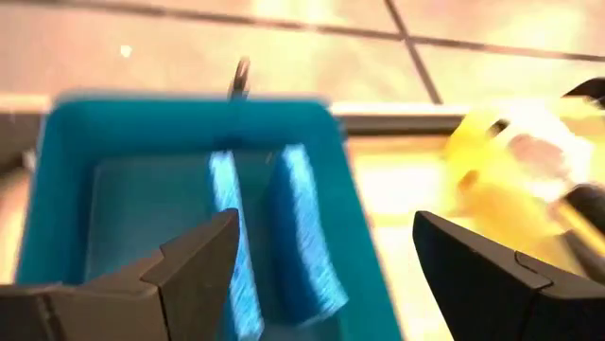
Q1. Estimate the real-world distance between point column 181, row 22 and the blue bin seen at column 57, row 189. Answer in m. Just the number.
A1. 1.564

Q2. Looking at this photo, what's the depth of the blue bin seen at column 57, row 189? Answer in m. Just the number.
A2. 0.178

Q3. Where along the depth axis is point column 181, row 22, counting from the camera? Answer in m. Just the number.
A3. 1.478

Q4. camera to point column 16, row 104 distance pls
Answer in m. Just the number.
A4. 0.219

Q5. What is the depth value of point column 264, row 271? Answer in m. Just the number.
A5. 0.227

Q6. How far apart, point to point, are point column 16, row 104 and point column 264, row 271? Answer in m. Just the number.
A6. 0.216

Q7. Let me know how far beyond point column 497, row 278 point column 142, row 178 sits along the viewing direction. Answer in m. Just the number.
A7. 0.168

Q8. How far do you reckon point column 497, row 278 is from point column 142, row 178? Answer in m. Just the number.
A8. 0.239

